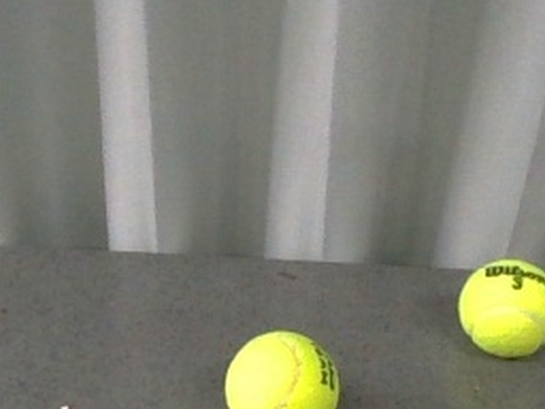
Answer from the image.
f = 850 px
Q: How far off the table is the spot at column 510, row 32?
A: 19.6 centimeters.
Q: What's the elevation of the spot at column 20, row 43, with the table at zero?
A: 16.1 centimeters.
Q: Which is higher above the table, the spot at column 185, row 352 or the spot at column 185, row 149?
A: The spot at column 185, row 149.
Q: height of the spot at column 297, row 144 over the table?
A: 10.1 centimeters.
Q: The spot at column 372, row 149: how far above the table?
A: 9.9 centimeters.
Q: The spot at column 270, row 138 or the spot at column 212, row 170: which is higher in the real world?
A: The spot at column 270, row 138.
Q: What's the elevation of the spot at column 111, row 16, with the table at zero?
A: 19.1 centimeters.
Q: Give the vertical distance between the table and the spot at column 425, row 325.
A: 0.0 centimeters.
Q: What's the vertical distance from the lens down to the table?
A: 33.9 centimeters.
